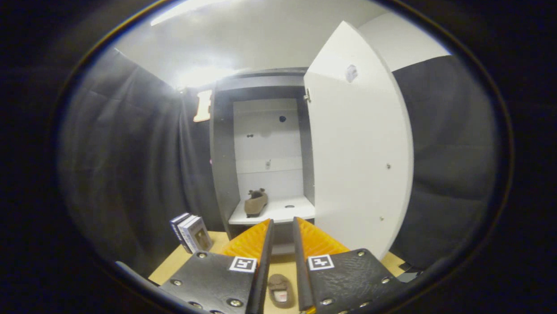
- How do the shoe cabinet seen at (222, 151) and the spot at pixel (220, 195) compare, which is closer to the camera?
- The spot at pixel (220, 195) is nearer.
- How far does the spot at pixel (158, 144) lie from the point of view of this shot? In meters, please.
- Depth: 0.774 meters.
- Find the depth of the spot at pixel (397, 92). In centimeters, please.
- Depth: 13.3 centimeters.
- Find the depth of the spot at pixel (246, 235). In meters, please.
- About 0.103 meters from the camera.
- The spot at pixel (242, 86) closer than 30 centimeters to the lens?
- no
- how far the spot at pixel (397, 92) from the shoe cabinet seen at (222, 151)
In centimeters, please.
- About 56.6 centimeters.
